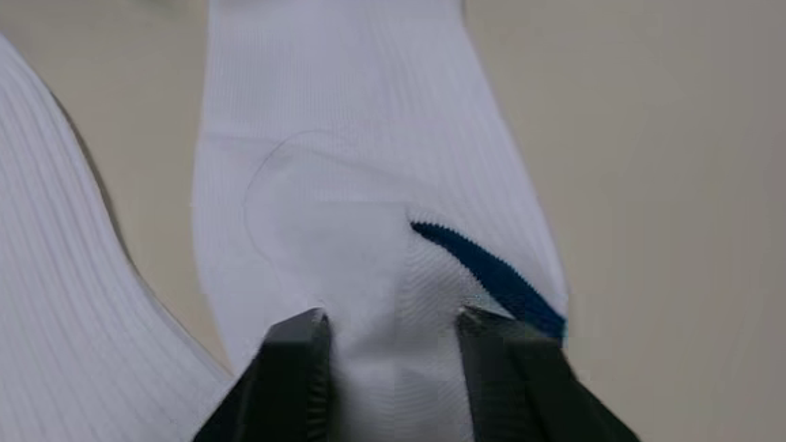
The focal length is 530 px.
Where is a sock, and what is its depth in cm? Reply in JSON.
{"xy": [365, 193], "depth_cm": 11.8}
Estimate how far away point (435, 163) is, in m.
0.132
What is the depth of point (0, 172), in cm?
12.5
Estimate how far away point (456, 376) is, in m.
0.095
